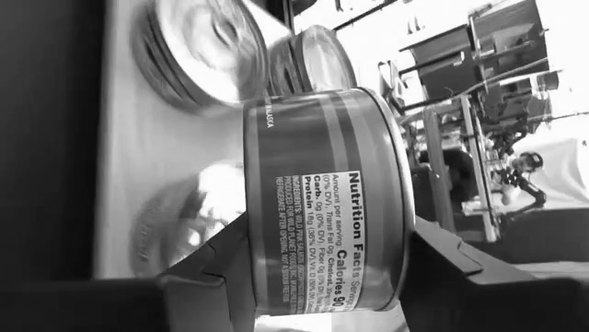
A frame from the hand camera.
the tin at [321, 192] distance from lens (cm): 7.9
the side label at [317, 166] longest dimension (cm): 6.6
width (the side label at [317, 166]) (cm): 2.7
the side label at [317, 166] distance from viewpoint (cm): 8.0
